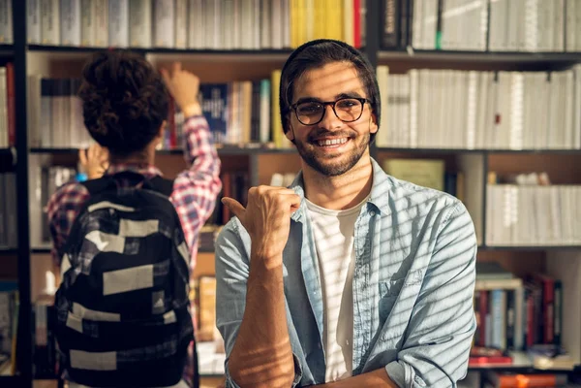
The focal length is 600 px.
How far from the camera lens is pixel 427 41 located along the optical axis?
2268mm

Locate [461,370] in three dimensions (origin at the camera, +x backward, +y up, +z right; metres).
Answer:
(-1.19, -0.35, 0.34)

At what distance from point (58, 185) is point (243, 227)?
137cm

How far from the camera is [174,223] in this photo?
1.54 meters

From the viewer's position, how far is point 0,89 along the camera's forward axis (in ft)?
7.36

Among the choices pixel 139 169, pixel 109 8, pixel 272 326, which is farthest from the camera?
pixel 109 8

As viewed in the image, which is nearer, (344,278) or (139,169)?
(344,278)

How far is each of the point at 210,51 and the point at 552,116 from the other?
134 cm

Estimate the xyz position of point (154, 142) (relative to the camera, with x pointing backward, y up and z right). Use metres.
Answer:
(-1.62, 0.14, -0.37)

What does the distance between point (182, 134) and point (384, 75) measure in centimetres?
80

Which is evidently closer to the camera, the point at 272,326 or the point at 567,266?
the point at 272,326

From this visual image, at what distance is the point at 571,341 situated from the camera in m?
2.38

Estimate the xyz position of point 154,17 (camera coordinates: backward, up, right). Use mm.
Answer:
(-2275, 666, -516)

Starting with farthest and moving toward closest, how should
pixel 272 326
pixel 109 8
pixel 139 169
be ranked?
pixel 109 8 → pixel 139 169 → pixel 272 326

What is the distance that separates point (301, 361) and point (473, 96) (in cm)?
149

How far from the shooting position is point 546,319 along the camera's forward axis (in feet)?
7.96

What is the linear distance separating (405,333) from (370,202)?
27 cm

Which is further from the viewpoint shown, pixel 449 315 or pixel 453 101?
pixel 453 101

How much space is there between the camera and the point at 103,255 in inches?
57.3

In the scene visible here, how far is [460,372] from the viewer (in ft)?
3.91

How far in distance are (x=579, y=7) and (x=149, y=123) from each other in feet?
5.57

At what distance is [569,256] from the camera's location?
2434 mm

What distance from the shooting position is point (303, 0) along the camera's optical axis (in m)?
2.27
